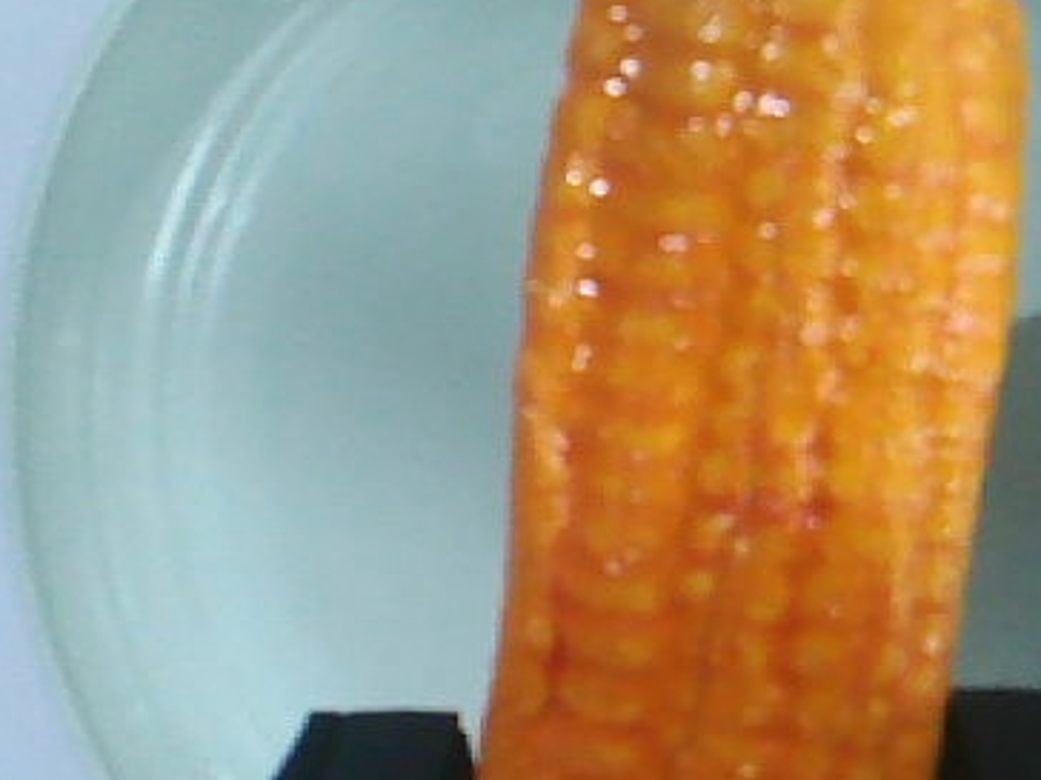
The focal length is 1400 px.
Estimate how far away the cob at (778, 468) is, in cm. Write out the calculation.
Actual size ≈ 3.5 cm
Edge pixels: (516, 445), (980, 487)
Size in pixels = √((980 − 516)² + (487 − 445)²) = 466 px
Distance from the camera = focal length × actual size ÷ size in pixels = 1400 × 3.5 ÷ 466 = 10.5 cm
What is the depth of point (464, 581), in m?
0.222
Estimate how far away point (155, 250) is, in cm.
22.5
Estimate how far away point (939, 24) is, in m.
0.101
